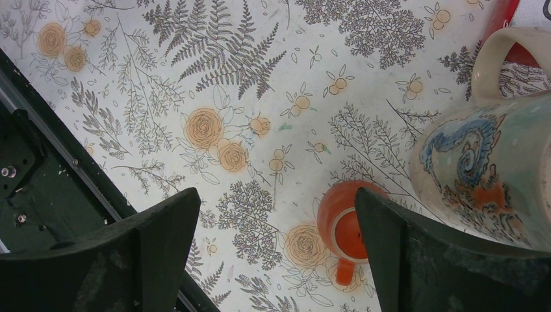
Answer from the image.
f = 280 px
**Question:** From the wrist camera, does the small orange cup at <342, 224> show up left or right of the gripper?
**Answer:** right

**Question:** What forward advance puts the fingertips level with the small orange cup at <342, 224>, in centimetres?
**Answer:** 0.6

